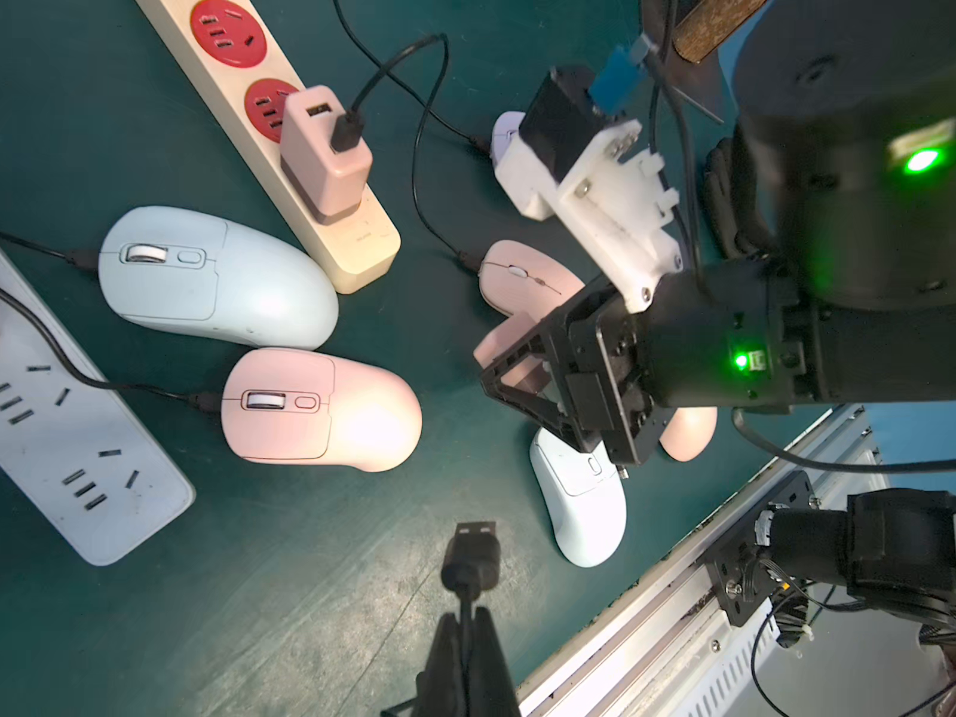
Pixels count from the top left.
Question: Measured side to side, is the white mouse near [198, 275] larger than 0.91 inches? True or false?
Answer: True

Question: Compute the depth of the white mouse near [198, 275] in camera coordinates. I need it in inches. No need to be exact.
Answer: Maybe 8 inches.

Question: Estimate depth: the charger near [325, 165]. I need it in inches. No need to be exact.
Answer: That's 7 inches.

